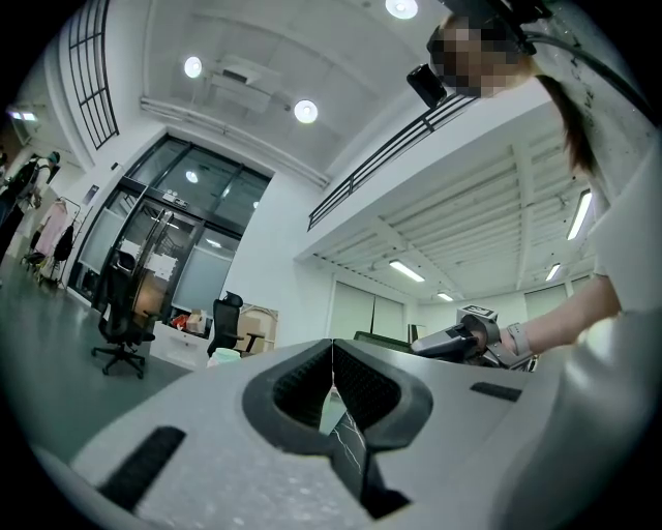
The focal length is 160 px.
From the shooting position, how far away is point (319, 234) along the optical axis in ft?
8.694

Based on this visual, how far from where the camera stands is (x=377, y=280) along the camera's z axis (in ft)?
15.219

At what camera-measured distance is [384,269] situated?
151.78 inches

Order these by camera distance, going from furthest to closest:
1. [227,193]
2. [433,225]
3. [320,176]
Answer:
1. [320,176]
2. [227,193]
3. [433,225]

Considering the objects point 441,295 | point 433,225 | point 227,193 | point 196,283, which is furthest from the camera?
point 441,295

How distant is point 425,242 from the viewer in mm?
2560

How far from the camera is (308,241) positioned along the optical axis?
2968 mm

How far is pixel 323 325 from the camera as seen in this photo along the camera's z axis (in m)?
3.412

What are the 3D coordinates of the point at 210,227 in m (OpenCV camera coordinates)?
(-2.604, -0.807, 2.809)

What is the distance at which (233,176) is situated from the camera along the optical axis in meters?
3.252

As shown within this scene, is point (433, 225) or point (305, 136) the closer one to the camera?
point (433, 225)

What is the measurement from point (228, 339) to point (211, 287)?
1.673 metres

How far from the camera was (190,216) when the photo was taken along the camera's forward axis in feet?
8.457

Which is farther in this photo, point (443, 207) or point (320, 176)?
point (320, 176)

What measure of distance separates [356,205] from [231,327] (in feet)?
7.316

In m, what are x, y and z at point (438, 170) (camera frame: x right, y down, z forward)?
(0.978, -0.874, 1.150)

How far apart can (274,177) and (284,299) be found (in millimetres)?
3090

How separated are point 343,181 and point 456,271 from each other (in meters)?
3.390

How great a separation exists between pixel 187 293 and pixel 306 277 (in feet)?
8.073

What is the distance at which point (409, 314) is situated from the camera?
208.85 inches

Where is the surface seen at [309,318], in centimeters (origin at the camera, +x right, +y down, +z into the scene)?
(-48.7, 117.1, 329.2)

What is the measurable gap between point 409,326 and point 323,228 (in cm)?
487.9

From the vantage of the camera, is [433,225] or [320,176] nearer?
[433,225]
